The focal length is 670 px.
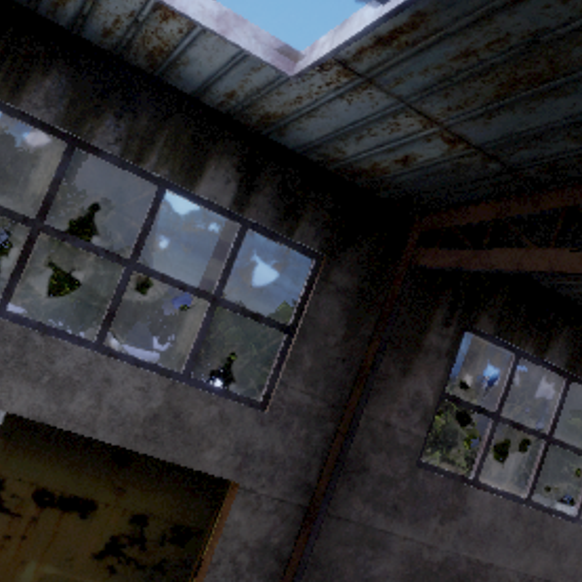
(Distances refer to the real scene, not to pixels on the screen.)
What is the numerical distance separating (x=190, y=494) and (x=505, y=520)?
191 inches

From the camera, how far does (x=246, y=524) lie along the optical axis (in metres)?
8.28

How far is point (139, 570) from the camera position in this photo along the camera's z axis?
26.1 ft

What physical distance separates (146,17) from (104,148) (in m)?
1.55

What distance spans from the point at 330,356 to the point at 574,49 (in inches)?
187

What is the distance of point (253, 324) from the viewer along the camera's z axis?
2864 centimetres

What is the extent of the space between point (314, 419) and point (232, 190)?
10.1 ft

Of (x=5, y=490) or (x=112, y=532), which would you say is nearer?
(x=5, y=490)

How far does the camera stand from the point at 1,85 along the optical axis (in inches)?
264

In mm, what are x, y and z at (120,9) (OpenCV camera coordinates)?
(-1644, -2689, 6254)

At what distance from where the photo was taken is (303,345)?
8470 mm

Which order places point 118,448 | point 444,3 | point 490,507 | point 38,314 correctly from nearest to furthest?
point 444,3, point 118,448, point 490,507, point 38,314

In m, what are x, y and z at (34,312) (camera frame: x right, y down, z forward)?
(-11.15, 0.89, 28.29)

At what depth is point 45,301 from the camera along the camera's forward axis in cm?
2978

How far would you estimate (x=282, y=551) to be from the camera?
8536 millimetres

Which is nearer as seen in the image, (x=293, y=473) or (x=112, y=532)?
(x=112, y=532)

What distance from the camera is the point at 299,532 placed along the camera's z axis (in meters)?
8.61

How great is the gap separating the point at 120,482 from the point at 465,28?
5.97 metres

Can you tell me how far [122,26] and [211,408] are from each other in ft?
14.3

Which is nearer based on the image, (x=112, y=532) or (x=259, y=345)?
(x=112, y=532)

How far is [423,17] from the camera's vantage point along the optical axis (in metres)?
5.11

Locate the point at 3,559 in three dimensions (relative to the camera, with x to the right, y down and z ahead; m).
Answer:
(-3.19, 2.95, 7.24)

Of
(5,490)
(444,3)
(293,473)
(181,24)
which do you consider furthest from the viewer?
(293,473)
